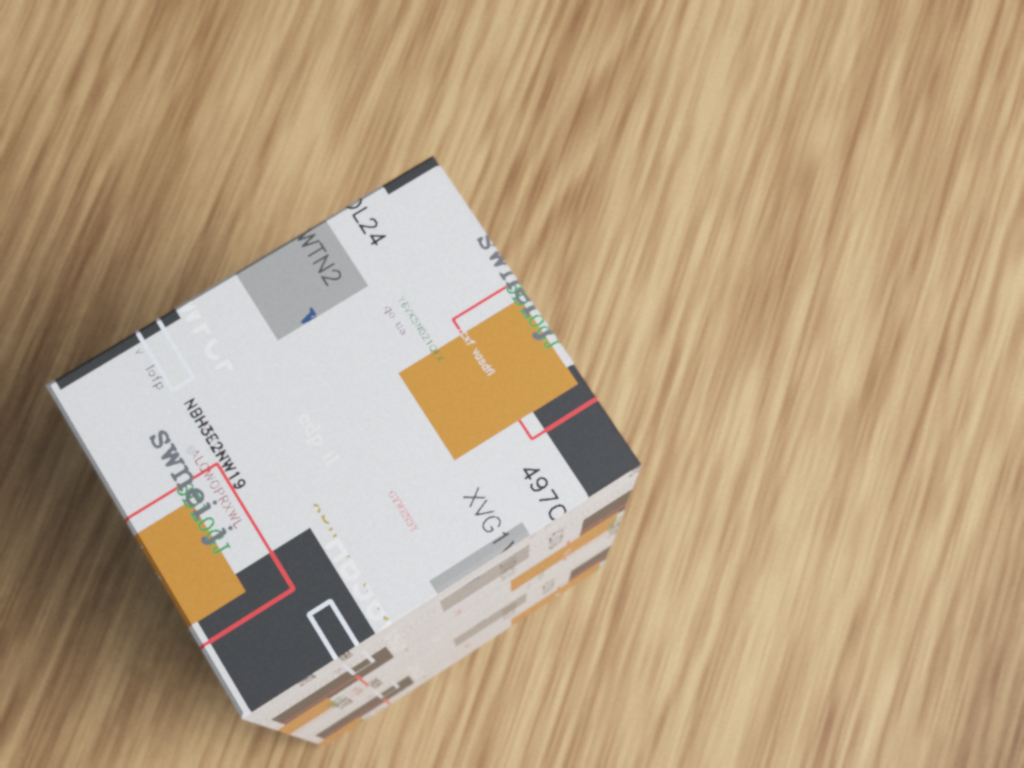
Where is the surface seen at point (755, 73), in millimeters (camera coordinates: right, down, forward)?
(65, -83, 438)

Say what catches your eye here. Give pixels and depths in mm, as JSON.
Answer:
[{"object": "box", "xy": [355, 458], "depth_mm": 283}]

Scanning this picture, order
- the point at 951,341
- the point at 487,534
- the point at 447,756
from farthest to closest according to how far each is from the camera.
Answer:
the point at 951,341
the point at 447,756
the point at 487,534

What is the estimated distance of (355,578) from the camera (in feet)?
0.910

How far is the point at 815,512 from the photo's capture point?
408mm

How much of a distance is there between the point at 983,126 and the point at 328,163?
17.4 centimetres

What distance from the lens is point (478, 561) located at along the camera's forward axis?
10.95 inches

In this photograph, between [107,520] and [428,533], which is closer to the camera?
[428,533]

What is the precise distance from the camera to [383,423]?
28.4 cm

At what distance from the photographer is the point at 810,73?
43.8 cm

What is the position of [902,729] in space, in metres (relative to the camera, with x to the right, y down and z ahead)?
(0.094, 0.083, 0.394)

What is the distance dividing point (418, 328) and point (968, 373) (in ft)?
0.606

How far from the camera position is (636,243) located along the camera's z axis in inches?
16.76

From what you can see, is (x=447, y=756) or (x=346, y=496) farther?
(x=447, y=756)

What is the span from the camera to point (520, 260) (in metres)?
0.424

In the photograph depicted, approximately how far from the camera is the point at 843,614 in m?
0.401

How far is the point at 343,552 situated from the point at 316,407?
1.02 inches

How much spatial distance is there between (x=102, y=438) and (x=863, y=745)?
0.206m
